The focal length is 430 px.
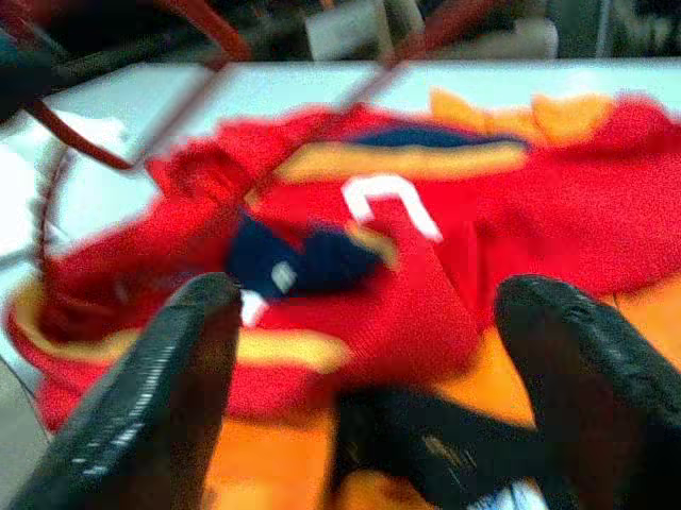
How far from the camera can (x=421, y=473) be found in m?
0.151

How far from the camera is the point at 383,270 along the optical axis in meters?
0.204

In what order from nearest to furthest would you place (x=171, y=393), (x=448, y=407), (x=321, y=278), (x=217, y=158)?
(x=171, y=393), (x=448, y=407), (x=321, y=278), (x=217, y=158)

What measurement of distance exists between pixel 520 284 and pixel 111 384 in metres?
0.080

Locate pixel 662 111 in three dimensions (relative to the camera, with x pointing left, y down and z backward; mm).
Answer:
(-229, -99, -305)

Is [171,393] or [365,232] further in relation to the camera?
[365,232]

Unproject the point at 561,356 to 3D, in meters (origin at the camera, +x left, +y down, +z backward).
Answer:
(-0.039, 0.019, -0.076)

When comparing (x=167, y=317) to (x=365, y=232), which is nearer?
(x=167, y=317)

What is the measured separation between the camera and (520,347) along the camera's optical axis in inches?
3.61

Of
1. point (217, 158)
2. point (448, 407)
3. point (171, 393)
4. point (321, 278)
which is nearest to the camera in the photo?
point (171, 393)

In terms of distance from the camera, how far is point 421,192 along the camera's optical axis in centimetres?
28.3

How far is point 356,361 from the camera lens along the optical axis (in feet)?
0.518

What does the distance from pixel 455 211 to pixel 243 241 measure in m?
0.130

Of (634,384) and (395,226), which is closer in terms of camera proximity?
(634,384)

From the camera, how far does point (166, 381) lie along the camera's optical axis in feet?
0.199

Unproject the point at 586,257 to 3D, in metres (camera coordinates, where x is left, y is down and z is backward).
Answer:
(-0.112, 0.003, -0.194)

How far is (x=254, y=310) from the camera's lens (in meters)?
0.231

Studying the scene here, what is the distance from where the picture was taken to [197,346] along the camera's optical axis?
69mm

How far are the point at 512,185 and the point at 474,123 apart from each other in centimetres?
22.1

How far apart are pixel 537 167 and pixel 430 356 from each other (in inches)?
7.74

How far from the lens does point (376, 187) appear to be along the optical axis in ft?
0.938

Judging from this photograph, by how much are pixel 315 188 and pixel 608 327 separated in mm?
228

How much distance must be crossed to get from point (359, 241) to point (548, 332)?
0.127m
